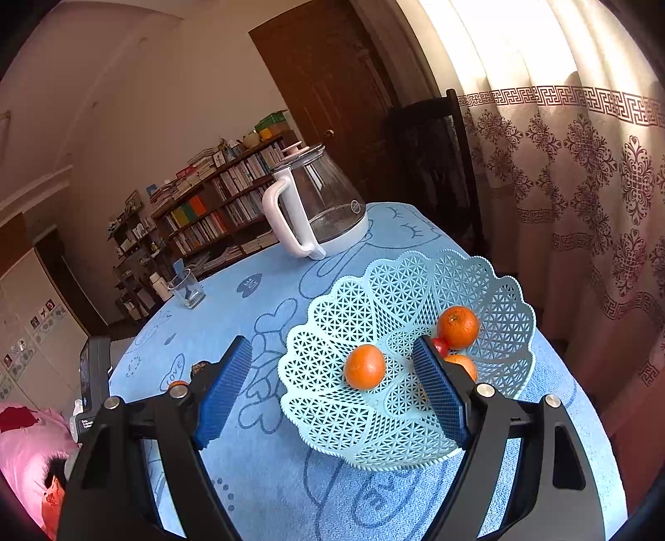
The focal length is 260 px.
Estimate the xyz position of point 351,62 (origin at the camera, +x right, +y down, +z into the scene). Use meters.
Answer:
(0.163, -1.579, 1.436)

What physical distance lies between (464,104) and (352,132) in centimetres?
109.8

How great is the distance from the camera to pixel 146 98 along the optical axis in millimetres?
1609

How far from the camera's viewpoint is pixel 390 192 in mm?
1950

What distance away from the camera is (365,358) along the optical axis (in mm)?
207

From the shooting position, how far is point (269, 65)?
58.41 inches

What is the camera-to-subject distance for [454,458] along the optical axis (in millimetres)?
130

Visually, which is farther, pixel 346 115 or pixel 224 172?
pixel 224 172

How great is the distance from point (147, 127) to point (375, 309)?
2847 millimetres

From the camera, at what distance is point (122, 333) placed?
302.1 cm

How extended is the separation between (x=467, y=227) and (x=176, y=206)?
7.912ft

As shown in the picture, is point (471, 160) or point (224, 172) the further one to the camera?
point (224, 172)

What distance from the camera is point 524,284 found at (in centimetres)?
78.0

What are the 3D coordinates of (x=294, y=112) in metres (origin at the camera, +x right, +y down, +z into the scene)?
(-0.278, -1.241, 1.700)

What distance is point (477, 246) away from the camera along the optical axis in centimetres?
111.0

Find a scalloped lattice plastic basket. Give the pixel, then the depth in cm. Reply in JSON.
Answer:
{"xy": [366, 433], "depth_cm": 16.9}

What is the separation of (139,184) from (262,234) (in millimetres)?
1635

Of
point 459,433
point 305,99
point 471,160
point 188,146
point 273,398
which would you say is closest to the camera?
point 459,433
